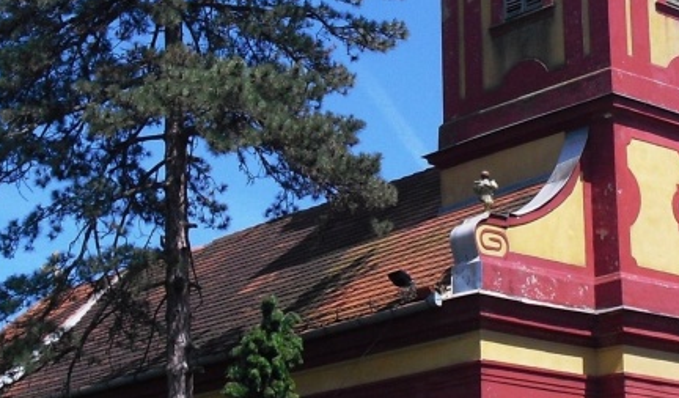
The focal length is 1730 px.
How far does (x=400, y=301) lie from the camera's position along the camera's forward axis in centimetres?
2273

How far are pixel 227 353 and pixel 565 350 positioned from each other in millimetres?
5231

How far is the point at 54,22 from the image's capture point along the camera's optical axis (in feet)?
77.6

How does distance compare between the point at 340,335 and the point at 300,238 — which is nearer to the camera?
the point at 340,335

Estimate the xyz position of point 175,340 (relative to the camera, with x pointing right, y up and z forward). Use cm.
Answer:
(-216, -186, 2294)

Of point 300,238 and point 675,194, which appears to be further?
point 300,238

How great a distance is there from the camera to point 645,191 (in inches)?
936

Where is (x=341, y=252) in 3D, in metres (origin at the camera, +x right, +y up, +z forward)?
(0.04, -0.82, 26.80)

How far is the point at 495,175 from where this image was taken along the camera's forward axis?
2532 cm

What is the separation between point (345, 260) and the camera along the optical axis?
2623cm

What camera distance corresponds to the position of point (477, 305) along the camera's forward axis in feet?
70.4

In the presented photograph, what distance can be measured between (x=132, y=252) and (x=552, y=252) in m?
5.49

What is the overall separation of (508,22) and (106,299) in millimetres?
7206

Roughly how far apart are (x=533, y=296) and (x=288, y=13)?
5.33m

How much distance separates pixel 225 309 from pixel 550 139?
6704 millimetres

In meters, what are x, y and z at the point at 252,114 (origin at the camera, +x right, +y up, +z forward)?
(-1.12, 1.09, 22.28)

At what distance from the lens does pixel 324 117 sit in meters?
22.9

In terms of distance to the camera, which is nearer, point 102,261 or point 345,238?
point 102,261

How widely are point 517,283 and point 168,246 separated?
476 cm

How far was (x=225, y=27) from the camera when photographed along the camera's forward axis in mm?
24152

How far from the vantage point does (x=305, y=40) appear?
24.2 meters
